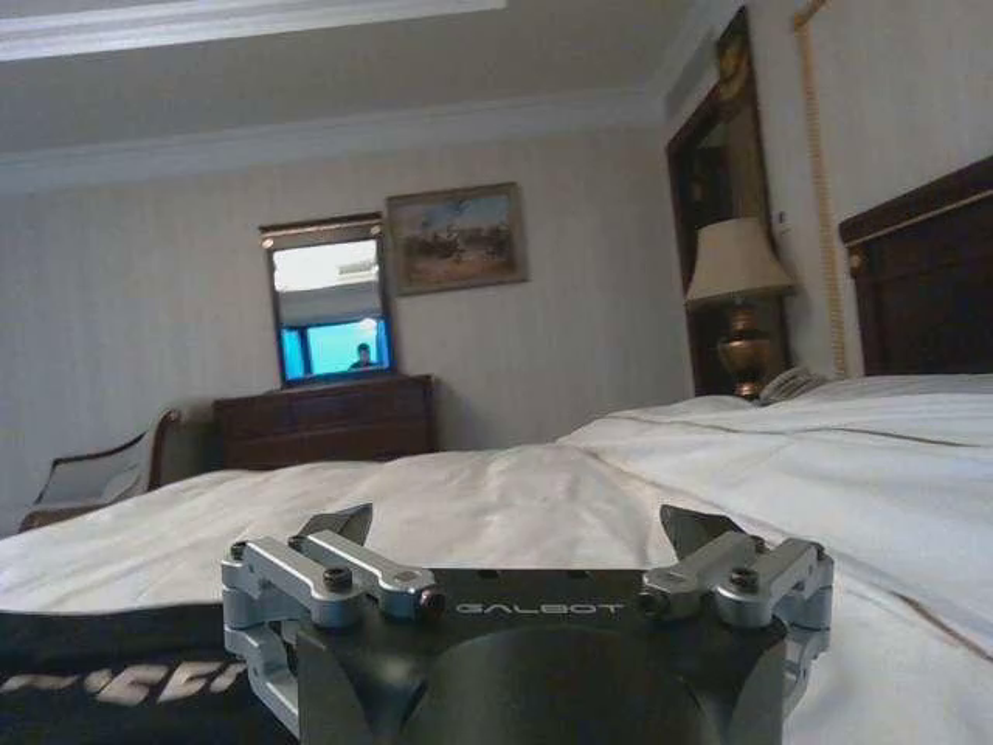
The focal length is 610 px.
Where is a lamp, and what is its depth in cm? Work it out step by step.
Pixel: (739, 270)
Edges: (704, 227), (769, 349)
Apparent span = √((769 - 704)² + (349 - 227)²) = 138 px
Actual span ≈ 55.4 cm
Distance from the camera = focal length × actual span / apparent span = 610 × 55.4 / 138 = 244.9 cm
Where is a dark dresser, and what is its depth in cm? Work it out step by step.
Pixel: (380, 418)
Edges: (219, 431), (434, 414)
Apparent span = √((434 - 219)² + (431 - 414)²) = 216 px
Actual span ≈ 113.1 cm
Distance from the camera = focal length × actual span / apparent span = 610 × 113.1 / 216 = 319.4 cm
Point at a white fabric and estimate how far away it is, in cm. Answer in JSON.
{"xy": [897, 505], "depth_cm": 44.4}
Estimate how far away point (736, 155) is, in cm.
274.5
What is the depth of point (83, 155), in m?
3.638
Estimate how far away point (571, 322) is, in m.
3.703
